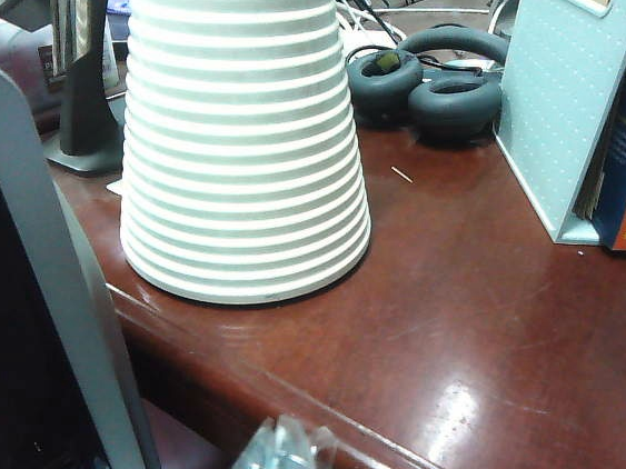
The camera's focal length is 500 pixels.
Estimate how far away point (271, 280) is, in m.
0.31
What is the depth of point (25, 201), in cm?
15.8
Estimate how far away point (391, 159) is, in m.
0.49
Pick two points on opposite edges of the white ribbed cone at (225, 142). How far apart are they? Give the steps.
Actual span ≈ 14.4 cm
Endpoints: (125, 142), (357, 142)
Span in the image = 357 - 125 = 232 px
